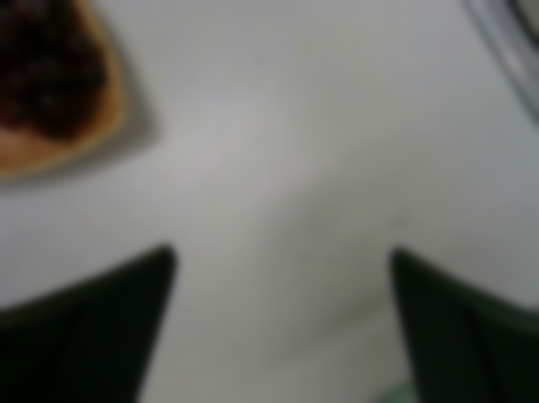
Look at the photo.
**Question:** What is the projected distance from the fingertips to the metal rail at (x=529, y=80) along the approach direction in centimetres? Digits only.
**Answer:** 20.6

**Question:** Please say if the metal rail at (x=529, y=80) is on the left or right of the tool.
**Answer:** right

